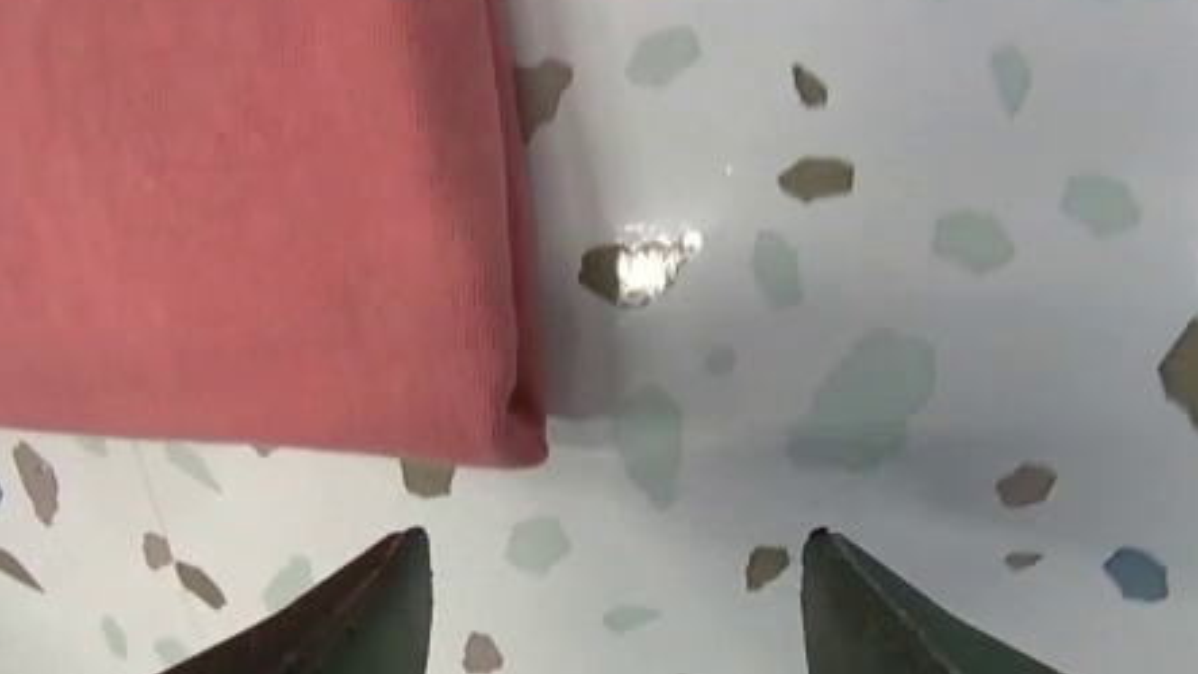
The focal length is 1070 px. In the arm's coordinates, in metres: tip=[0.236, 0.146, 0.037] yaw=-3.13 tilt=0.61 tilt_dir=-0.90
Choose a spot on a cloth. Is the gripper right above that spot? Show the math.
Cloth: pixel (131, 128)
Spot straight below the gripper: (688, 474)
Error right in the picture ≈ -0.083 m
Error up in the picture ≈ 0.053 m
Picture right, in the arm's axes = (cos(yaw), sin(yaw)) = (cos(-3.13), sin(-3.13)) = (-1.000, -0.012)
Picture up, in the arm's axes = (-sin(yaw), cos(yaw)) = (0.012, -1.000)
Move = error right * picture right + error up * picture up = -0.083 * (-1.000, -0.012) + 0.053 * (0.012, -1.000) = (0.084, -0.052) m
Goal = tip + move = (0.236, 0.146) + (0.084, -0.052) = (0.320, 0.094) m
Distance to move = sqrt(0.084^2 + (-0.052)^2) = 0.099 m
Lined up (within 0.02 m)? 0.099 >= 0.02, so no
